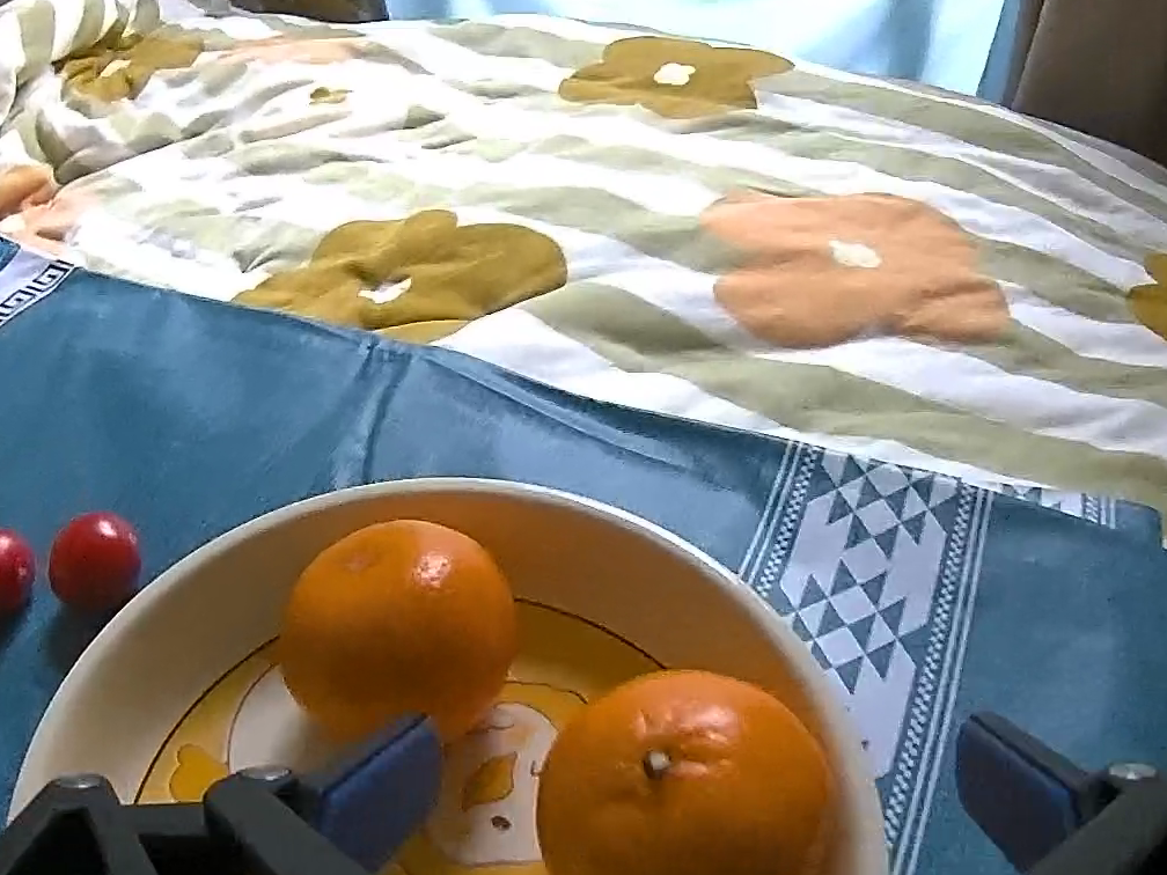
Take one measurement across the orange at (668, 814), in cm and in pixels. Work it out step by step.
True size ≈ 5.8 cm
Endpoints: (537, 814), (831, 814)
Size in the image = 831 - 537 = 294 px
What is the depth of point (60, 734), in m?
0.17
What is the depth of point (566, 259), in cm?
71.1
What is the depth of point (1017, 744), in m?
0.12
